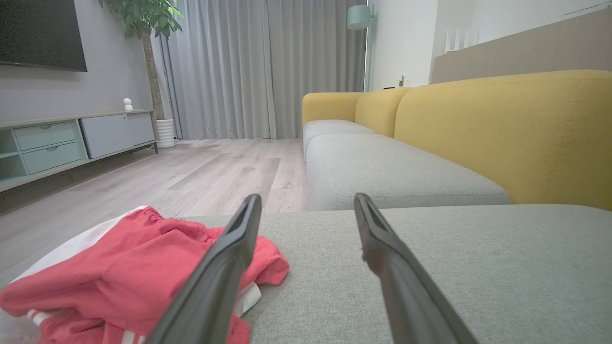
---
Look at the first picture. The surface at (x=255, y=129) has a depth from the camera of 3.64 m.
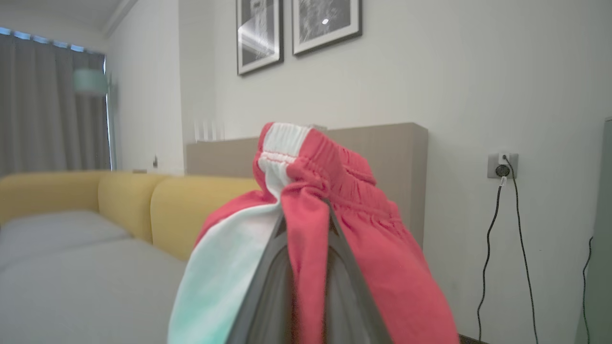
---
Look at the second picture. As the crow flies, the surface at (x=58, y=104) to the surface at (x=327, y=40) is 3.04 m.
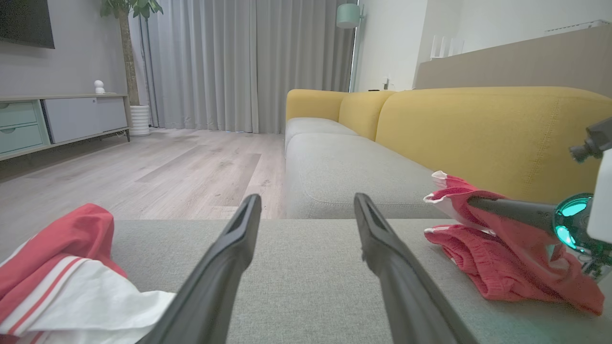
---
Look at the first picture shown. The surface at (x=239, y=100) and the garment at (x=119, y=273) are 3.70 m apart.
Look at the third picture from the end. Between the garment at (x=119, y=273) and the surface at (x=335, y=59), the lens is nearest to the garment at (x=119, y=273).
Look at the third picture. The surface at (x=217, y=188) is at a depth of 1.48 m.
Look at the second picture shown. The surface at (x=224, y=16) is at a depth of 1.68 m.
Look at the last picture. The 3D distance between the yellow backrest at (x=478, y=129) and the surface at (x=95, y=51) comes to 3.42 m.
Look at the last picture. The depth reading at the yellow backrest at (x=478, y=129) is 0.77 m.
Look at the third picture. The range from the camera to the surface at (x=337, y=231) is 0.40 m.
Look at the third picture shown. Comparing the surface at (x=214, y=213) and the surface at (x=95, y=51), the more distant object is the surface at (x=95, y=51).
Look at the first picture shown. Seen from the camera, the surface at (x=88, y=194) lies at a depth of 1.53 m.
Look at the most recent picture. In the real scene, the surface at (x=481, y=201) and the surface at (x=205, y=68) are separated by 3.78 m, point to point.
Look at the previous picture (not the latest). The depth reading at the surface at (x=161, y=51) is 1.76 m.
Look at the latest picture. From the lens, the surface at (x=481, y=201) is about 0.26 m away.
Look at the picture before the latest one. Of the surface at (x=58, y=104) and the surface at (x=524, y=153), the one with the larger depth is the surface at (x=58, y=104).
